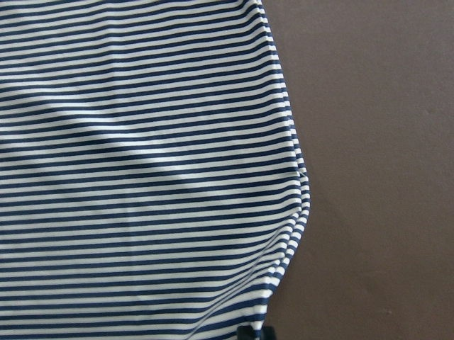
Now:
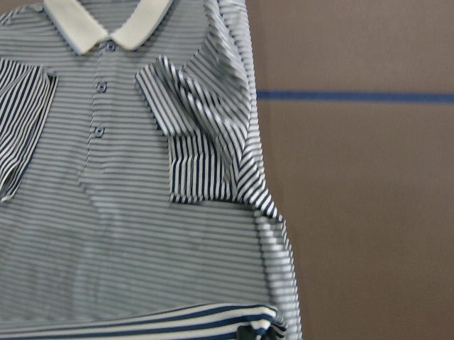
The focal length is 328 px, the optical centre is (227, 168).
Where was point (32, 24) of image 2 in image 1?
out of view
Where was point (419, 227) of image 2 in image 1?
out of view
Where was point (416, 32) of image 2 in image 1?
out of view
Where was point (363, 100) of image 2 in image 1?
out of view
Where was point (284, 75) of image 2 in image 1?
out of view
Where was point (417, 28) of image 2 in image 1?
out of view
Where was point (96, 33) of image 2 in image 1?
out of view
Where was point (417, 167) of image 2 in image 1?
out of view
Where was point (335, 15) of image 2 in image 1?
out of view
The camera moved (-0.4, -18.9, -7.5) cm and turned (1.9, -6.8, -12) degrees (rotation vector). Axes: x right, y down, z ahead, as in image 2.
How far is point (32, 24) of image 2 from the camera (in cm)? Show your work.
Match in image 1: out of view, so can't triangulate
Depth ~ 42.4 cm
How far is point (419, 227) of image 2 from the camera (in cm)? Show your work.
Match in image 1: out of view, so can't triangulate
Depth ~ 29.6 cm
